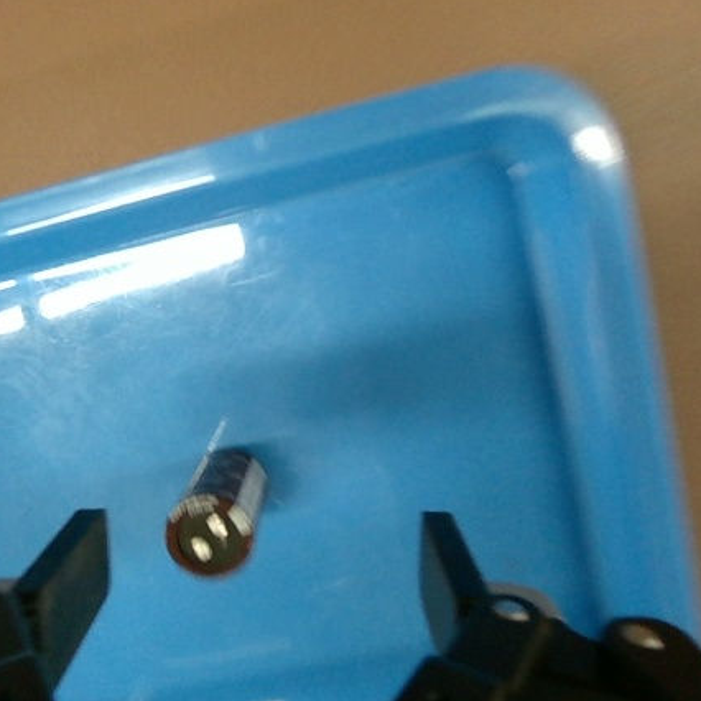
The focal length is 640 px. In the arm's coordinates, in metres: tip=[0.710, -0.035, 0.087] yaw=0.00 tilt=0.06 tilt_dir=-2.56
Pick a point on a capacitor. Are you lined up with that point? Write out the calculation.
Capacitor: pixel (216, 509)
Going straight down, the gripper lands at: (287, 445)
Gap right in the image: about -0.020 m
Gap up in the image: about -0.006 m
Image right, in the arm's axes = (cos(yaw), sin(yaw)) = (cos(0.00), sin(0.00)) = (1.000, 0.000)
Image up, in the arm's axes = (-sin(yaw), cos(yaw)) = (0.000, 1.000)
Move = gap right * image right + gap up * image up = -0.020 * (1.000, 0.000) + (-0.006) * (0.000, 1.000) = (-0.020, -0.006) m
Goal = tip + move = (0.710, -0.035) + (-0.020, -0.006) = (0.690, -0.041) m
Length of the move = sqrt((-0.020)^2 + (-0.006)^2) = 0.021 m
Lined up (within 0.02 m)? 0.021 >= 0.02, so no
